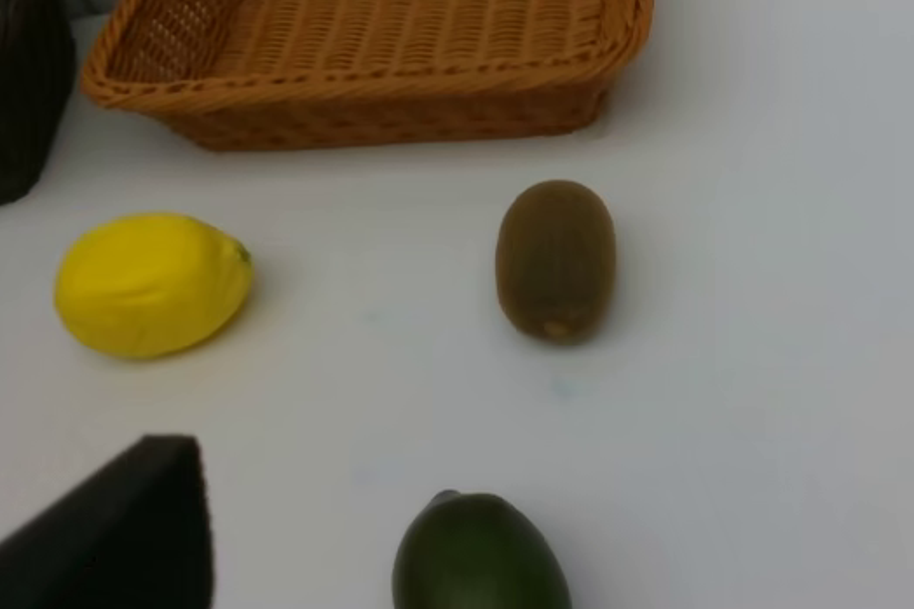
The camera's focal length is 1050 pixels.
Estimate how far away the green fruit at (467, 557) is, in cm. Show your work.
Physical span ≈ 5.4 cm
Opposite edges: (396, 557), (555, 557)
Span in pixels = 555 - 396 = 159 px
Distance = focal length · physical span / span in pixels = 1050 · 5.4 / 159 = 35.7 cm
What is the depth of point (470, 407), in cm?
44.6
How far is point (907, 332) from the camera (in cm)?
43.7
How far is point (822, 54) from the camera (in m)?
0.562
